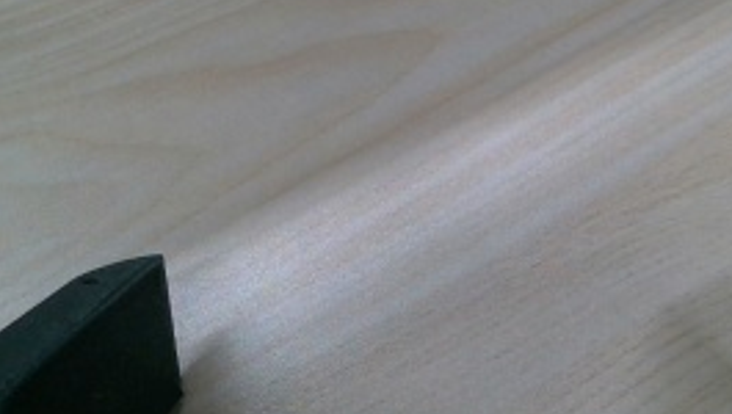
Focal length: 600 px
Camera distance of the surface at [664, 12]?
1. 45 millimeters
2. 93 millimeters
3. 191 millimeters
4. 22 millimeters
3

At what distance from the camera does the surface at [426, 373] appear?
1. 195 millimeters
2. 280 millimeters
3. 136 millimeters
3

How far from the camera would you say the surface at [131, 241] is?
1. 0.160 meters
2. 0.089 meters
1

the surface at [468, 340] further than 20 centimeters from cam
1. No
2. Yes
1

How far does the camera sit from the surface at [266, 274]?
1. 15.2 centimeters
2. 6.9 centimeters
1

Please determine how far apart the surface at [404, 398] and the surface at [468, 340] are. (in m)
0.020 meters.

